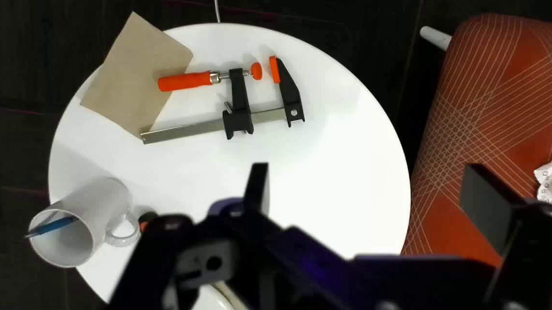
If an object sitting exactly at the photo's centre swapped places with the white cup, which way would the white cup move, right or left?
right

If this photo were mirrored left to right, would the white cup end up on the left half?
no

